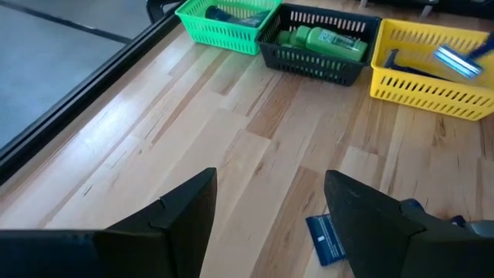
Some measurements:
Q1. Which border of the frame, right or left, lies furthest from the green mini bottle at (326, 42)?
A1. left

Q2. In an unaltered print of this photo, which half, left or right, should you tell a friend to check for the green mini bottle at (326, 42)?
A2. right

